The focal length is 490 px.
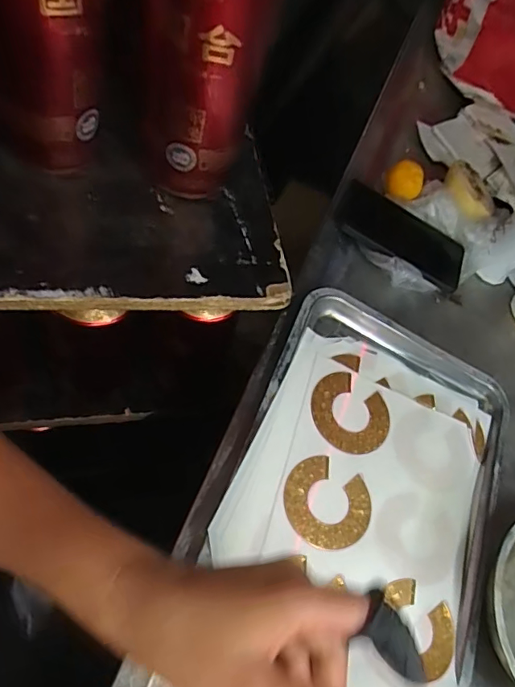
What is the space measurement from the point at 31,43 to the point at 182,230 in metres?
0.139

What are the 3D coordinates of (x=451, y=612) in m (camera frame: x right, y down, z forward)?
(0.174, 0.241, 0.387)

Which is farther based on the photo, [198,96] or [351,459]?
[351,459]

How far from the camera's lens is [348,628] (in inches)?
7.69

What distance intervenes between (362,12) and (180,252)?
0.980 metres

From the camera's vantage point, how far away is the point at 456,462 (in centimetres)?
47.6

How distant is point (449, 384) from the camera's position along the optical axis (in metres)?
0.531

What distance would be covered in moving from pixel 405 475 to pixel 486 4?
0.695m

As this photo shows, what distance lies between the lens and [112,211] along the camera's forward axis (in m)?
0.420

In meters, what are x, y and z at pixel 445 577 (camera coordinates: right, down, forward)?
(0.174, 0.216, 0.405)

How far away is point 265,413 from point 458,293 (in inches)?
12.93

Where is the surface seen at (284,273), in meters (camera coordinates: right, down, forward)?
(0.024, -0.049, 0.431)

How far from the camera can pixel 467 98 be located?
829mm

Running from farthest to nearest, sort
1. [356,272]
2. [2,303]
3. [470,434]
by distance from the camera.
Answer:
[356,272] → [470,434] → [2,303]

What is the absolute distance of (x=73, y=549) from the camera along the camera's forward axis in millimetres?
232

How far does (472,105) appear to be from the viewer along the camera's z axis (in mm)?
796

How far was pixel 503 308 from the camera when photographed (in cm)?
64.5

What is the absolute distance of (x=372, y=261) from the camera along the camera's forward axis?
602 millimetres

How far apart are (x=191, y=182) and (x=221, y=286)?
0.295 feet

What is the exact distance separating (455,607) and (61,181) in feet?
1.558

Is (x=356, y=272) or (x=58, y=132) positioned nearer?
(x=58, y=132)

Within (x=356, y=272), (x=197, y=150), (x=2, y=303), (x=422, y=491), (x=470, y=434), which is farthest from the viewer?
(x=356, y=272)

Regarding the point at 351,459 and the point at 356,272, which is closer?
the point at 351,459
